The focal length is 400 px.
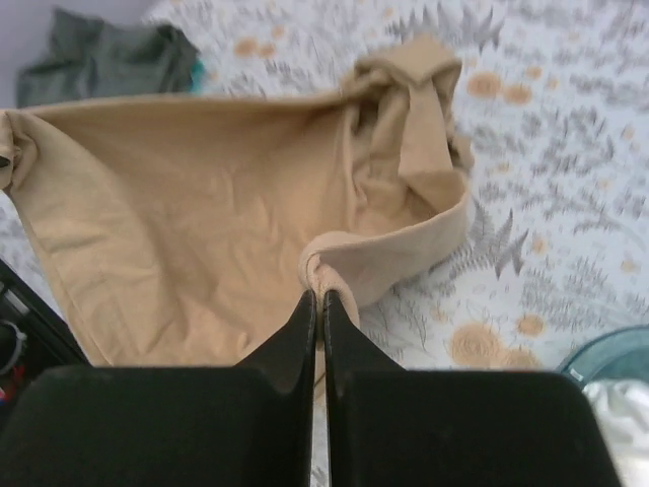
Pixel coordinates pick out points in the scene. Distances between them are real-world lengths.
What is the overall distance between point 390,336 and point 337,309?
291 millimetres

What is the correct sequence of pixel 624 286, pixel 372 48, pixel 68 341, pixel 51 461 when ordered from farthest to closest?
pixel 372 48, pixel 68 341, pixel 624 286, pixel 51 461

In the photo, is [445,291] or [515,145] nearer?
[445,291]

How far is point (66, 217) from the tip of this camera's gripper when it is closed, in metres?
0.180

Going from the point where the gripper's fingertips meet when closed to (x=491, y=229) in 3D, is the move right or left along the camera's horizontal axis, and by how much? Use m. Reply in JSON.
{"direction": "right", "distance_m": 0.174}

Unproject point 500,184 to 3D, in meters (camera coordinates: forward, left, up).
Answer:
(0.429, -0.190, 0.069)

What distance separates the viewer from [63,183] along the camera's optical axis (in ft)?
0.778

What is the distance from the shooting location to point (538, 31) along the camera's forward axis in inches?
19.36

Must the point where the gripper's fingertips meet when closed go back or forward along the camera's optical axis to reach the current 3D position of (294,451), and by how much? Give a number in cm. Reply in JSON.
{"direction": "back", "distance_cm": 9.2}

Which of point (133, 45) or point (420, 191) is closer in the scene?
point (420, 191)

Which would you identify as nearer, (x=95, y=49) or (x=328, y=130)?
(x=328, y=130)

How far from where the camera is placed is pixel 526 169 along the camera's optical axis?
0.428 meters

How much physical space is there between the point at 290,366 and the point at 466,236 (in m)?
0.371

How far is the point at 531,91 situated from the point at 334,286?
1.441ft

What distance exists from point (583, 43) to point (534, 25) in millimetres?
62

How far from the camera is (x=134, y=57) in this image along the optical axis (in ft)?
1.816

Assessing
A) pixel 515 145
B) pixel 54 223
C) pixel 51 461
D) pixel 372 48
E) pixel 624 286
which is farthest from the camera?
pixel 372 48

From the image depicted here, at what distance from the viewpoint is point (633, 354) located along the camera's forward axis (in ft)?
0.934

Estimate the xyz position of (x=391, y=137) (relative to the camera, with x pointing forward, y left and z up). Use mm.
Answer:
(403, -68, 112)

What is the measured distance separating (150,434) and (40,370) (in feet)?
1.880

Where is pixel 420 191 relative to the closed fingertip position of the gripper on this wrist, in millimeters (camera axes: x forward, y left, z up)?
(233, -93, 74)

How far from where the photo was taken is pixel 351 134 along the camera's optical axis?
41.3 cm

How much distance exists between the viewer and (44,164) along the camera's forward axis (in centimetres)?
23.1

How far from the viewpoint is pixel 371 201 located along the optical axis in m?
0.396

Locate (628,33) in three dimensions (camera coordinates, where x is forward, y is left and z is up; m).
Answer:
(0.461, -0.354, 0.250)

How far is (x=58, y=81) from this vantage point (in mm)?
563

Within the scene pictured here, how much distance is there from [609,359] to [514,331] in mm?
97
